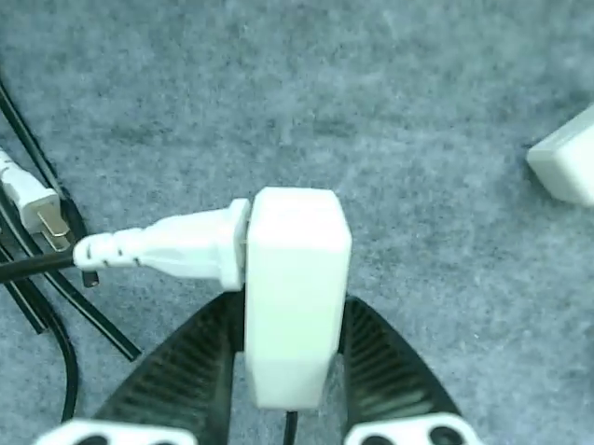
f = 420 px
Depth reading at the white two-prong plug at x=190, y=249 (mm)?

approx. 111 mm

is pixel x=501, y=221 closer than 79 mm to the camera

no

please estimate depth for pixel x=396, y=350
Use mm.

approx. 101 mm

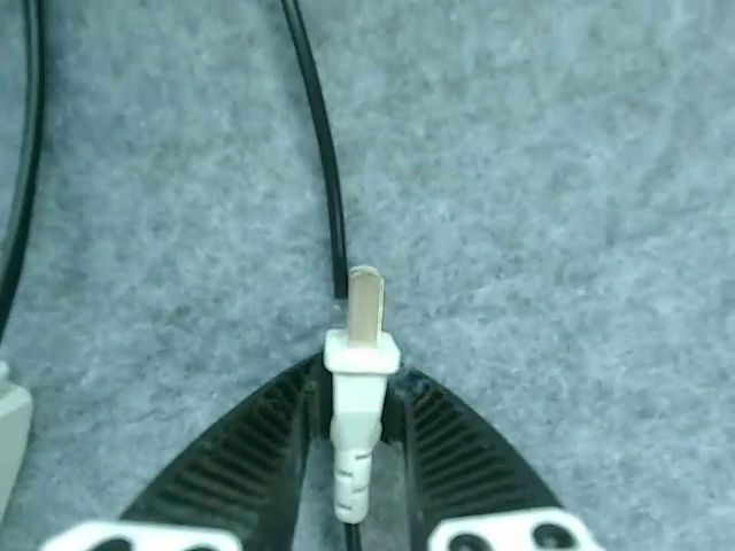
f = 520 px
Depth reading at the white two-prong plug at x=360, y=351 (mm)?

approx. 118 mm

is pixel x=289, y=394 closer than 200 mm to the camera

yes

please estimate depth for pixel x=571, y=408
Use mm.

approx. 149 mm

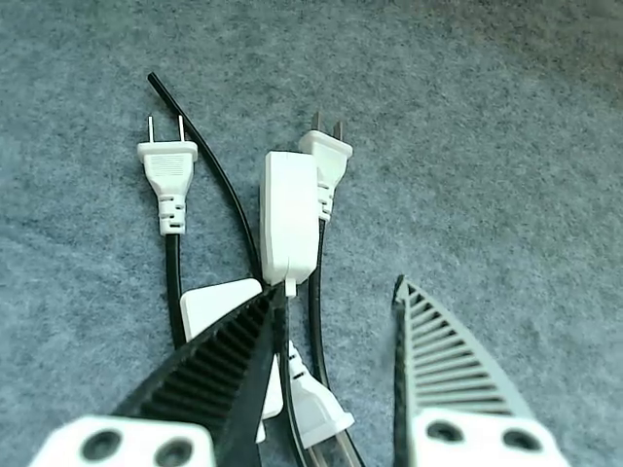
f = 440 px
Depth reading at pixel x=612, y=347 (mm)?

approx. 214 mm

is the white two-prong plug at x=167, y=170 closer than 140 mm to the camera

no

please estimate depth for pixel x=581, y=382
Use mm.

approx. 204 mm

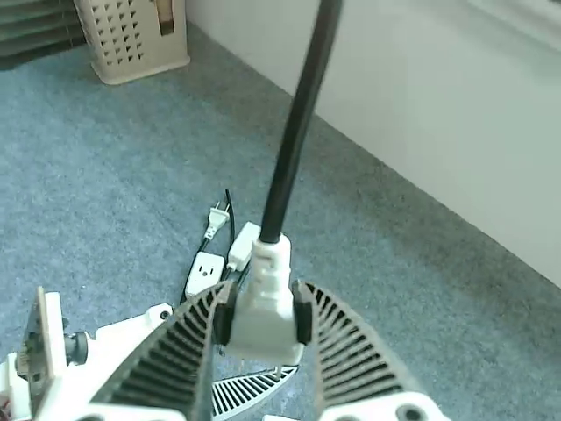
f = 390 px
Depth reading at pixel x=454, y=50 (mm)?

approx. 432 mm

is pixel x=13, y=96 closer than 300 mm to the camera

no

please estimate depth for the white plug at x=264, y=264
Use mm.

approx. 113 mm

